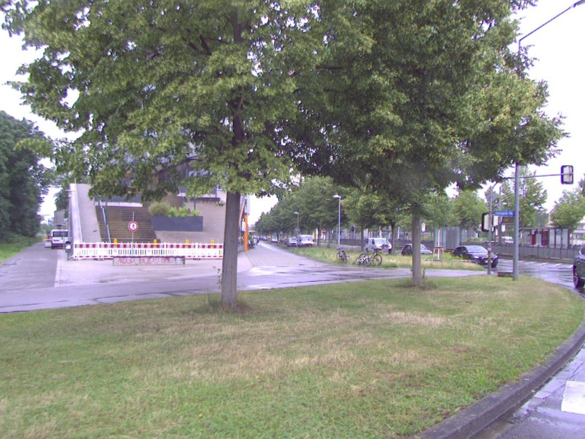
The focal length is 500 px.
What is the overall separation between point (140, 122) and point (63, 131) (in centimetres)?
351

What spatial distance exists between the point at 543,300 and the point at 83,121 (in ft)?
37.3

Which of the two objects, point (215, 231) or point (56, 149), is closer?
point (56, 149)

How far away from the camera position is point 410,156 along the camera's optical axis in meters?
10.7

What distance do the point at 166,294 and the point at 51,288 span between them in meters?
3.45

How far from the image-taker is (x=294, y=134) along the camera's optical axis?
13421 millimetres

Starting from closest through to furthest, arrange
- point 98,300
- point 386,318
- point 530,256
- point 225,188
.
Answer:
point 225,188, point 386,318, point 98,300, point 530,256

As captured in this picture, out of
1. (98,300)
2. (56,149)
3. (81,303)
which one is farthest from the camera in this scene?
(98,300)

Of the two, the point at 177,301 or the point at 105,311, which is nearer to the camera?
the point at 105,311

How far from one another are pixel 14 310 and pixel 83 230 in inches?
1071

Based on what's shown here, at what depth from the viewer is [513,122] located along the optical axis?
13.5 meters

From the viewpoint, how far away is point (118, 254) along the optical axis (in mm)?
31012

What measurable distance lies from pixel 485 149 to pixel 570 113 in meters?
2.10

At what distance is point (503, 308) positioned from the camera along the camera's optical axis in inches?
441

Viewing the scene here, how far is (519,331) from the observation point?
807cm

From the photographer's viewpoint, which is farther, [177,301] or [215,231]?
[215,231]

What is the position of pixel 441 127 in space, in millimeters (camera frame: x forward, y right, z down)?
(9565, 2689, -1609)

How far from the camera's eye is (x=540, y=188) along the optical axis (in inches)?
1780

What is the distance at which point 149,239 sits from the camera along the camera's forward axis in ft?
113

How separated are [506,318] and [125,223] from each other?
105 ft

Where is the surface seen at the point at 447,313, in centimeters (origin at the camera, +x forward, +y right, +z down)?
(1087, 323, 191)

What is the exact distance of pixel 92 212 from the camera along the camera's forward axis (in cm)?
3915

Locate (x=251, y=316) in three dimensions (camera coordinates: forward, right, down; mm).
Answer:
(9957, -854, 1879)
